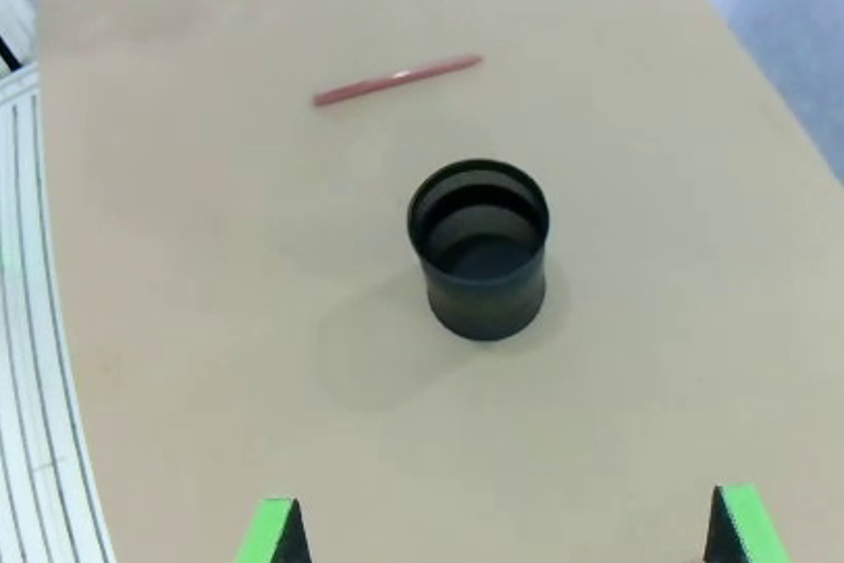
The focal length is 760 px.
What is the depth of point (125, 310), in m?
0.528
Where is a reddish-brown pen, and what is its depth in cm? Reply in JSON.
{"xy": [450, 65], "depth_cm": 60.1}
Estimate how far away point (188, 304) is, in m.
0.528
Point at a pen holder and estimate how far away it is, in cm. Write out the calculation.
Pixel: (479, 217)
Endpoints: (478, 161), (478, 339)
Size in the image = 339 - 161 = 178 px
True size ≈ 11.7 cm
Depth = focal length · true size / size in the image = 760 · 11.7 / 178 = 50.0 cm
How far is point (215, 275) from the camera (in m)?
0.536
